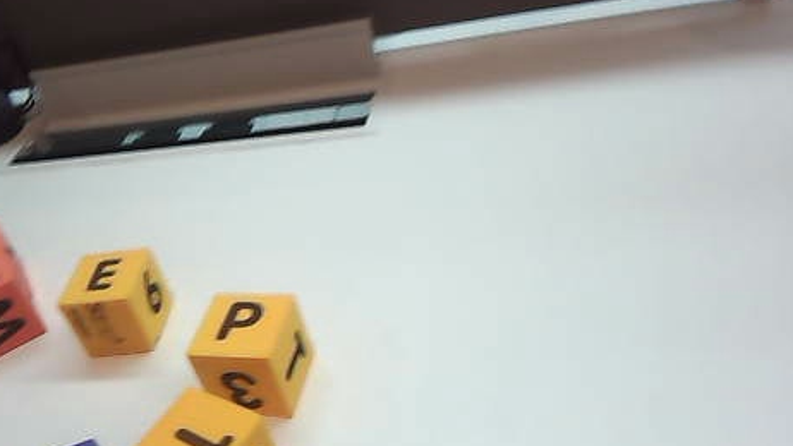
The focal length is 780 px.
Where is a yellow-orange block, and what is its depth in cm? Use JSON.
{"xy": [115, 299], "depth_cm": 48.3}
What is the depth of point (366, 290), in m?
0.51
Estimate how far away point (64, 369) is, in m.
0.52
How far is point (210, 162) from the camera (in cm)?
69.3
